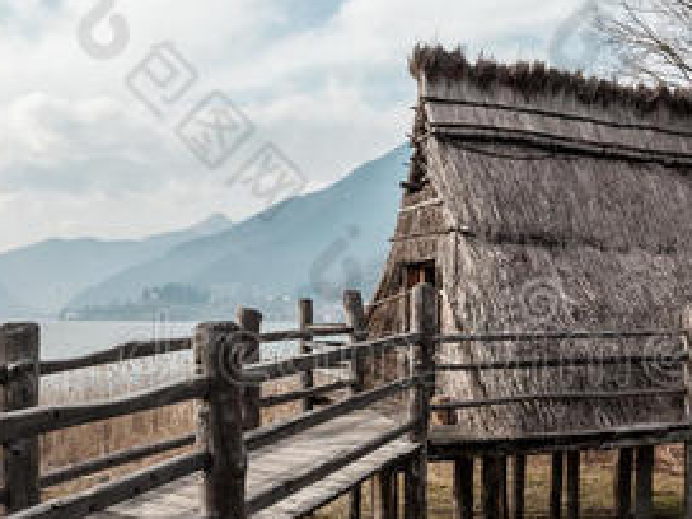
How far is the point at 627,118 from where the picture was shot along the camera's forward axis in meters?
11.6

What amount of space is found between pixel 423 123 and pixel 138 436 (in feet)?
31.1

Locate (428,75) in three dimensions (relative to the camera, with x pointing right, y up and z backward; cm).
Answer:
(124, 261, -1023)

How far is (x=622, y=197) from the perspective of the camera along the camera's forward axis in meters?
10.2

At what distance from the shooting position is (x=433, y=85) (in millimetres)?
10225

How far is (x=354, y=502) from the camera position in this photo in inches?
326

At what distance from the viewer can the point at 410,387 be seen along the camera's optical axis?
677 cm

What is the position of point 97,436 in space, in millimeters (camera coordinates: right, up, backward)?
(-5163, -3783, -15017)

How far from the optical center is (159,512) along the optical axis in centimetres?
537

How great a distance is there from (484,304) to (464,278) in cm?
47

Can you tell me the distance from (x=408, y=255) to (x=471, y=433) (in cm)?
409

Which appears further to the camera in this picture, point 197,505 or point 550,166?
point 550,166

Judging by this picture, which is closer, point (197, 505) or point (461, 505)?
point (197, 505)

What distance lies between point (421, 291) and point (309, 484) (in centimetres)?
235

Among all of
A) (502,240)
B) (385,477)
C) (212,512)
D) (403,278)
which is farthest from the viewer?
(403,278)

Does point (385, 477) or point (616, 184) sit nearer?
point (385, 477)

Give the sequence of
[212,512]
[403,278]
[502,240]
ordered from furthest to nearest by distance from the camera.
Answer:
[403,278]
[502,240]
[212,512]

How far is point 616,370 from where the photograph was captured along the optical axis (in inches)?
324

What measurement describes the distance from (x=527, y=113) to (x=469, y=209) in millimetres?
2591

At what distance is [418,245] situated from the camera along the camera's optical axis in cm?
1050

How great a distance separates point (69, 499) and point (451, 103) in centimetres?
819

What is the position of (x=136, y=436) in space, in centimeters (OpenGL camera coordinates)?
(-452, -391, -1546)

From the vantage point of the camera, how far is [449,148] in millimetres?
9698
